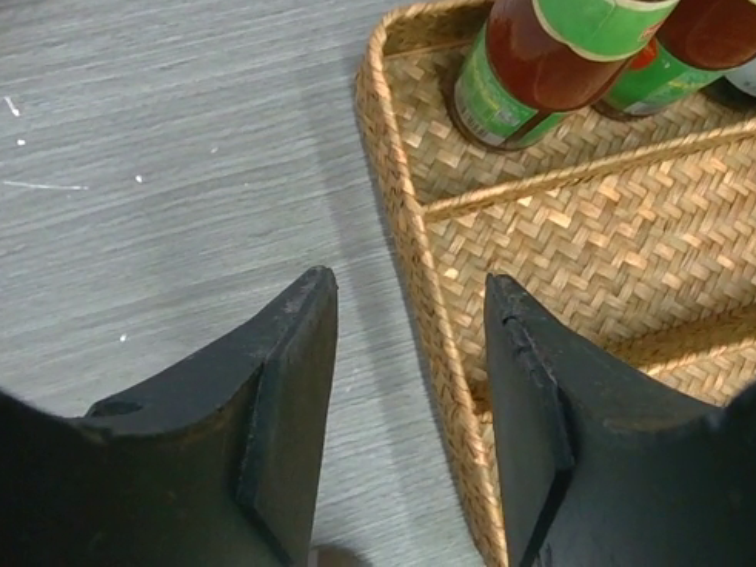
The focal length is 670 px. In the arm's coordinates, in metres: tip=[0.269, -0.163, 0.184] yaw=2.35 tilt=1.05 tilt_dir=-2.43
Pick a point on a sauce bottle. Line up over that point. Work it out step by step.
Sauce bottle: pixel (579, 11)
Spot straight below the gripper: (366, 299)
Gap right in the picture ≈ 0.050 m
Gap up in the picture ≈ 0.077 m
Picture right, in the arm's axes = (cos(yaw), sin(yaw)) = (cos(2.35), sin(2.35)) = (-0.703, 0.711)
Picture up, in the arm's axes = (-sin(yaw), cos(yaw)) = (-0.711, -0.703)
Move = gap right × picture right + gap up × picture up = 0.050 × (-0.703, 0.711) + 0.077 × (-0.711, -0.703) = (-0.090, -0.019) m
Target = tip + move = (0.269, -0.163) + (-0.090, -0.019) = (0.179, -0.182) m
Distance to move = √((-0.090)² + (-0.019)²) = 0.092 m
Already lined up (within 0.02 m)? 0.092 ≥ 0.02, so no
